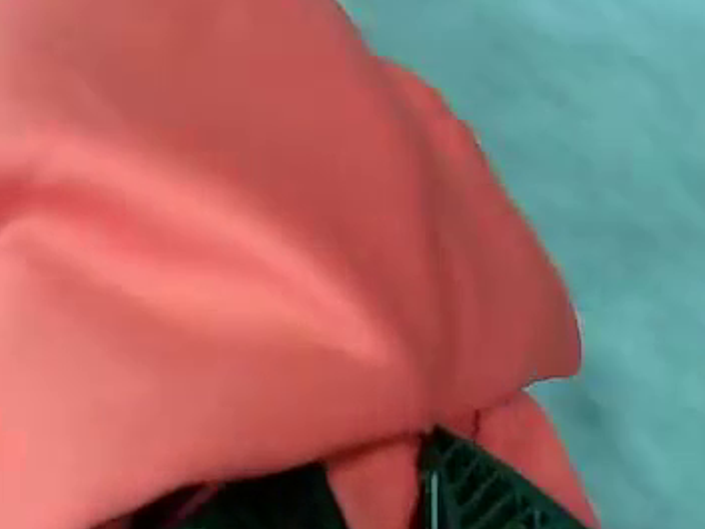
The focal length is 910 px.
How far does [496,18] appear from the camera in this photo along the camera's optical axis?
0.837 ft

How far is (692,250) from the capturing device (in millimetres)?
253

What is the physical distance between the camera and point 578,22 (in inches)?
10.01

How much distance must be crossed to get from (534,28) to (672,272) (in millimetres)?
79

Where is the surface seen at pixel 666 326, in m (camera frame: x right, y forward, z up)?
(0.089, 0.253, -0.018)

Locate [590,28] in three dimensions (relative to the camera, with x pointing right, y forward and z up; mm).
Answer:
(67, 254, 66)

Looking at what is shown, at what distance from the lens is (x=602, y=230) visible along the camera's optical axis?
0.254 m

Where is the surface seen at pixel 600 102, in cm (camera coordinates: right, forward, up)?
(7.0, 25.4, 4.6)

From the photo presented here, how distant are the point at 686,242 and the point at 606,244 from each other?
23 mm

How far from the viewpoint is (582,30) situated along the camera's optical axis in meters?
0.254

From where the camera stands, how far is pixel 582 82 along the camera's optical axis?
0.834 ft

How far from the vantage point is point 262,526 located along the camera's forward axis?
0.349ft

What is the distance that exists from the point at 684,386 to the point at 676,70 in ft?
0.293

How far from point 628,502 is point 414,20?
5.87 inches

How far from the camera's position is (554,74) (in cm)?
25.4

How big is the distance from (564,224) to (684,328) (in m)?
0.045

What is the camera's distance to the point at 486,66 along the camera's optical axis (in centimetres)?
25.5
